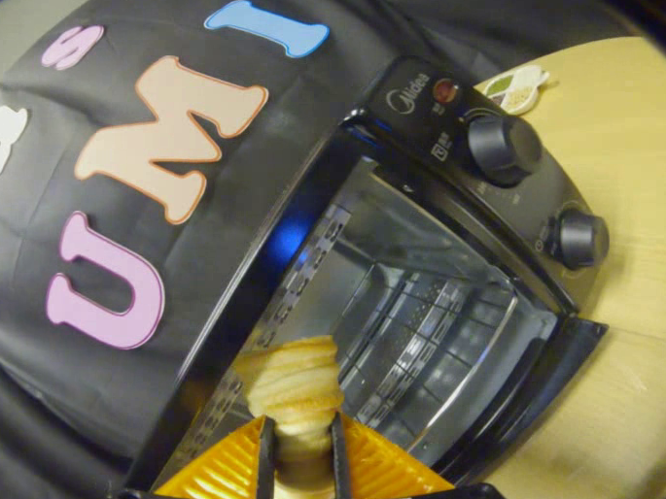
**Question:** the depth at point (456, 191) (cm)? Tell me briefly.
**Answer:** 12.6 centimetres from the camera.

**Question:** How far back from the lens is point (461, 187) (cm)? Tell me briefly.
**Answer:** Maybe 12.4 centimetres.

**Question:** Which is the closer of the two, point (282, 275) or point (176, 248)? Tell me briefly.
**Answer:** Point (282, 275) is nearer the lens.

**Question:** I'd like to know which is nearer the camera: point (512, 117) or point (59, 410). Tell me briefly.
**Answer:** point (512, 117)

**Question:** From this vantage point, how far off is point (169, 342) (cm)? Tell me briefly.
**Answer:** 59.3 centimetres, roughly.

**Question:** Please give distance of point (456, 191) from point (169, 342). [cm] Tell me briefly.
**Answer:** approx 66.6 centimetres

